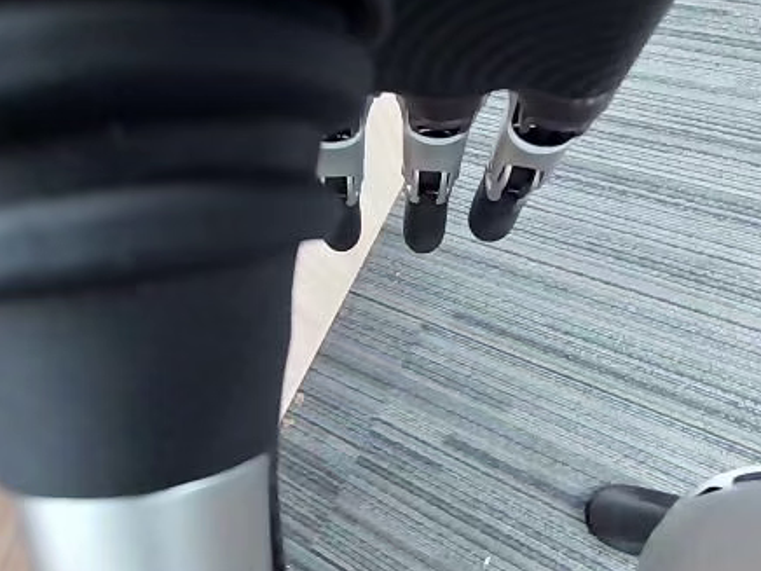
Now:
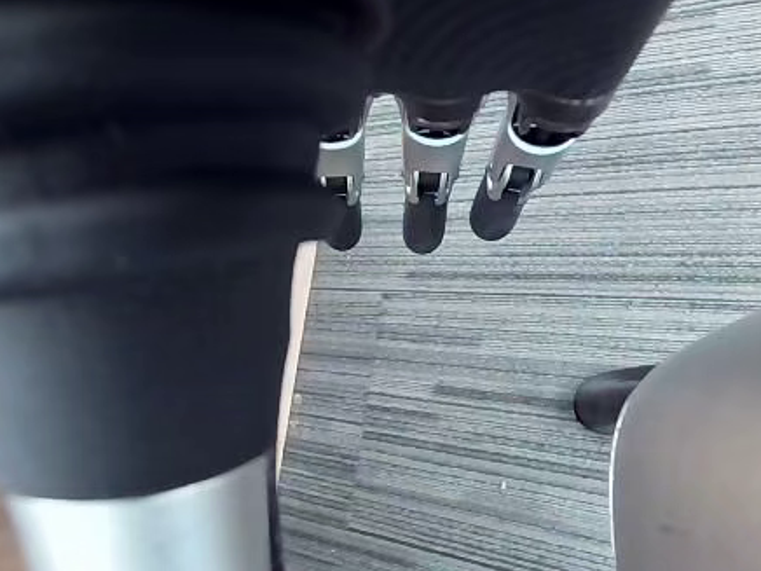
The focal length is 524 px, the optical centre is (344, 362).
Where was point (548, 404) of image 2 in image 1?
[558, 495]
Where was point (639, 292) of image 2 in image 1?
[683, 416]
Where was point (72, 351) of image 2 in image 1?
on the gripper
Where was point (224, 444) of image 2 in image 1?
on the gripper
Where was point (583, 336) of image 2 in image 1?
[615, 439]
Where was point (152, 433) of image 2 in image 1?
on the gripper
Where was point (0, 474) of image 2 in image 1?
on the gripper
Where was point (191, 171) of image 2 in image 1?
on the gripper
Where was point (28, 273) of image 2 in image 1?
on the gripper
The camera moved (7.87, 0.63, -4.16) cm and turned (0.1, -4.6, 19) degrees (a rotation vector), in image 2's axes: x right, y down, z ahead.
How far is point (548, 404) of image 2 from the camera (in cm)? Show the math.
Match in image 1: (558, 495)
Lens distortion: small
Corrected for the turn = (558, 495) rotated by (-0.1, 4.6, -19) degrees = (642, 414)
Shift in x = 642 − 548 = 94 px
Pixels from centre = 642 − 344 = 298 px
Depth = (focal length × move right − pixels from centre × move ahead) ÷ shift = (524 × 7.87 − 298 × (-4.16)) ÷ 94 = (4123.88 − (-1239.68)) ÷ 94 = 5363.56 ÷ 94 = 57.1 cm
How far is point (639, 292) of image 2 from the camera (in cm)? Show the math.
Match in image 1: (683, 416)
Lens distortion: small
Corrected for the turn = (683, 416) rotated by (-0.1, 4.6, -19) degrees = (745, 293)
Shift in x = 745 − 639 = 106 px
Pixels from centre = 745 − 344 = 401 px
Depth = (focal length × move right − pixels from centre × move ahead) ÷ shift = (524 × 7.87 − 401 × (-4.16)) ÷ 106 = (4123.88 − (-1668.16)) ÷ 106 = 5792.04 ÷ 106 = 54.6 cm
